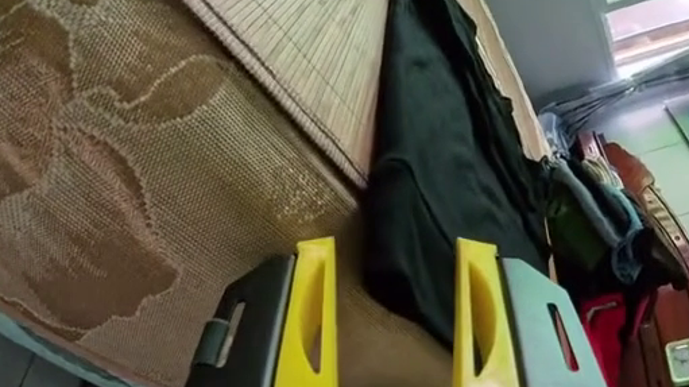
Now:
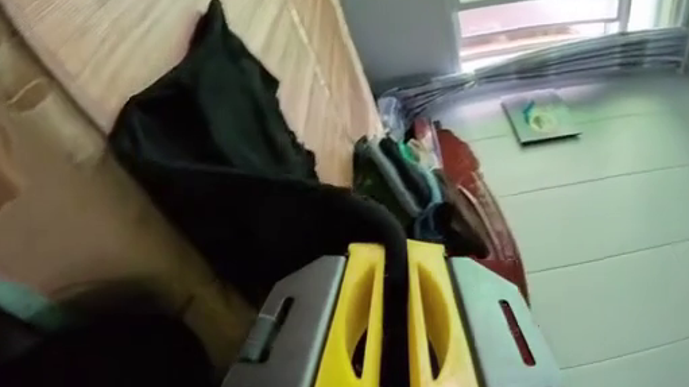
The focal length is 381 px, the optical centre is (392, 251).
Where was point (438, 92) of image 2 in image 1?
[598, 103]
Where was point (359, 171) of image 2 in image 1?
[552, 197]
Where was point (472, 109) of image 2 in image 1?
[636, 119]
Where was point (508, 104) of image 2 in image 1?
[674, 109]
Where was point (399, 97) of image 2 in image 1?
[558, 112]
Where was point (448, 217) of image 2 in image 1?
[648, 245]
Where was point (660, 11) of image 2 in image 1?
out of view
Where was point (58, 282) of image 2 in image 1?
out of view
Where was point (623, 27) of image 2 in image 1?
out of view
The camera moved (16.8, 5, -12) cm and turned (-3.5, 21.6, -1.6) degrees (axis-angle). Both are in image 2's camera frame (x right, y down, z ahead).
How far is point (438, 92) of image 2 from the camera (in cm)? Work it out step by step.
Match in image 1: (598, 103)
Lens distortion: too large to triangulate
Estimated depth ≈ 279.8 cm
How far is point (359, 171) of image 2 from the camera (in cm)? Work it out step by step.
Match in image 1: (552, 197)
Lens distortion: too large to triangulate
Estimated depth ≈ 134.2 cm
